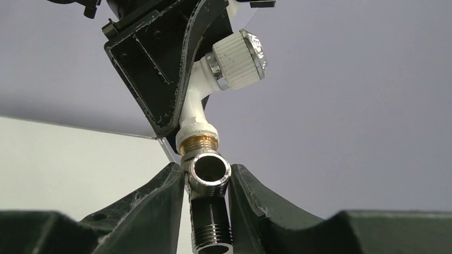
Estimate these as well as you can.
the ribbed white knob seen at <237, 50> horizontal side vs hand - Right.
